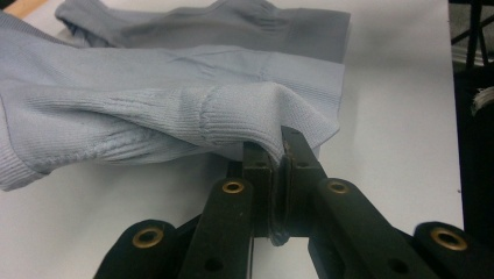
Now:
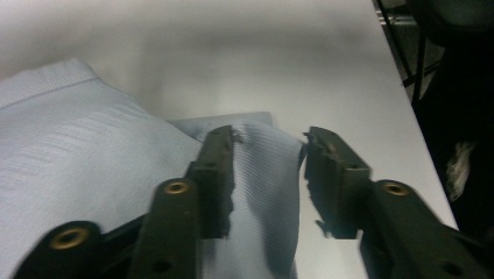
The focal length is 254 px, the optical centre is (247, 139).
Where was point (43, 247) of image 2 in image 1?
on the gripper
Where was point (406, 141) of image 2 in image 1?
[435, 47]
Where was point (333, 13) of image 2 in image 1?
out of view
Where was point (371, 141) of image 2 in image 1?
[410, 42]
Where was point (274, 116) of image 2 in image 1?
[350, 21]
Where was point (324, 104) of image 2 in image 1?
[386, 21]
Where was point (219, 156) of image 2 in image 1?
on the gripper
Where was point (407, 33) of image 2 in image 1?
out of view
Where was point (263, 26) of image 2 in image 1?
out of view
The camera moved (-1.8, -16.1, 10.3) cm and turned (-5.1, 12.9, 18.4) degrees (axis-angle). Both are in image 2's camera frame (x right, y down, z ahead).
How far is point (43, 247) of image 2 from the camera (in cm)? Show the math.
Match in image 1: it moves with the camera, so can't triangulate
Depth ≈ 5.5 cm
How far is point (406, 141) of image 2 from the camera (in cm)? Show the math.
Match in image 1: (435, 47)
Lens distortion: small
Corrected for the turn = (435, 47) rotated by (5.1, -12.9, -18.4) degrees = (327, -10)
Shift in y = -10 - 141 = -151 px
Pixels from centre = -10 - 139 = -149 px
Depth = (focal length × move down - pixels from centre × move ahead) / shift = (254 × (-16.1) - (-149) × 10.3) / (-151) = (-4089.4 - (-1534.7)) / (-151) = -2554.7 / (-151) = 16.9 cm
